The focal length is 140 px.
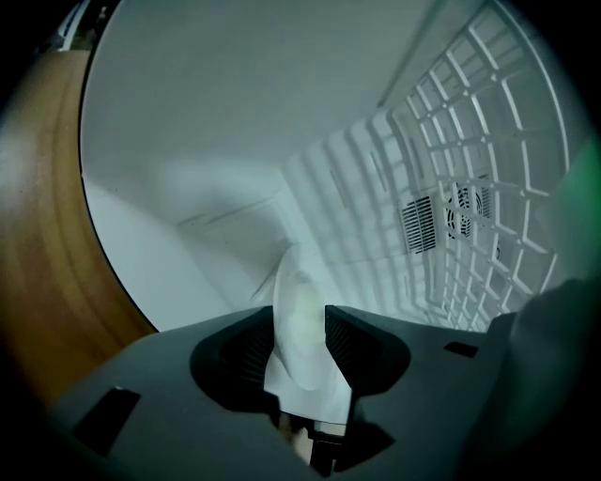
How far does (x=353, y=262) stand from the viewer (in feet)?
0.818

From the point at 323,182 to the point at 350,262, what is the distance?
0.148 meters

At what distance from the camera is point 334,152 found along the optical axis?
18.2 centimetres

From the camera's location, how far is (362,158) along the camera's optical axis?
17.6 centimetres

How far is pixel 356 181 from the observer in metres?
0.192

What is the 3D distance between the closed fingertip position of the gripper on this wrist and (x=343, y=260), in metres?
0.160

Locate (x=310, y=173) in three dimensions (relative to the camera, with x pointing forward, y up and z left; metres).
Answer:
(0.203, 0.101, -0.015)

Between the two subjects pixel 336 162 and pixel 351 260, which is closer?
pixel 336 162

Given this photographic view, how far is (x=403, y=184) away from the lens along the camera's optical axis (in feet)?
0.576

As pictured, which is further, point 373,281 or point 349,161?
point 373,281

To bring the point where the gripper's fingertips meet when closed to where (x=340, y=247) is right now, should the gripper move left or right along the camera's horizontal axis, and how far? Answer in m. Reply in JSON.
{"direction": "right", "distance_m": 0.062}

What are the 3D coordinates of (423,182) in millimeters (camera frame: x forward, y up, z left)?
(165, 86, -183)

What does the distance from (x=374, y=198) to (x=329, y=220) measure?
0.256 feet

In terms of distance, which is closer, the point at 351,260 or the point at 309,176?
the point at 309,176

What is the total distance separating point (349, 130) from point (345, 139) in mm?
15

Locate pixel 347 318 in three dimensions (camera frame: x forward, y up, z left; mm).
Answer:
(73, -45, -27)

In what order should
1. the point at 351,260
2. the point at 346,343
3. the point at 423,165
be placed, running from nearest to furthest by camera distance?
the point at 346,343
the point at 423,165
the point at 351,260

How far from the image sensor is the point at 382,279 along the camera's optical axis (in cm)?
24.9

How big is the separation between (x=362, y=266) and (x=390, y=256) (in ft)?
0.172

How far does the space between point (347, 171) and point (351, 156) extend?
0.073 feet

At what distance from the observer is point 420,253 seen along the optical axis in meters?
0.208

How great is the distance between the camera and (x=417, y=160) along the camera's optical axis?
0.505 feet

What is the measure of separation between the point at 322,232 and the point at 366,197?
3.56 inches

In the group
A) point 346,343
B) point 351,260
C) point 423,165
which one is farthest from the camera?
point 351,260

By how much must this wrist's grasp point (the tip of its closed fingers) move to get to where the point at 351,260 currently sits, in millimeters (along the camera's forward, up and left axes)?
(139, 16, -85)

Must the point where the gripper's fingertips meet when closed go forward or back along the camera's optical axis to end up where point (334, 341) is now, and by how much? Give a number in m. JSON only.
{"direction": "back", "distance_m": 0.026}

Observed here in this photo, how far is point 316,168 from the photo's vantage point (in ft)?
0.648
